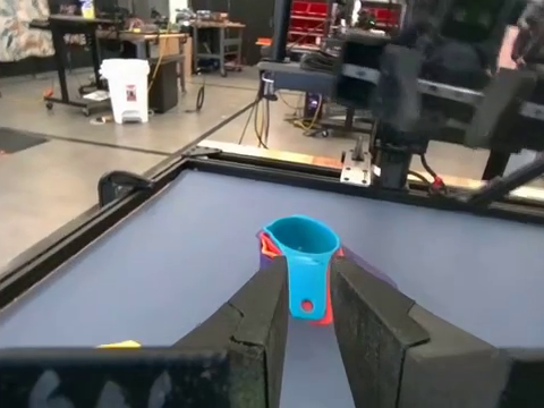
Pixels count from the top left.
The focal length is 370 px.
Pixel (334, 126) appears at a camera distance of 3.95 meters.
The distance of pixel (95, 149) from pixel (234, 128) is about 1.40 meters.
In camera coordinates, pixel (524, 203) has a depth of 0.61 meters.
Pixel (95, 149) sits 3.15 meters from the camera.
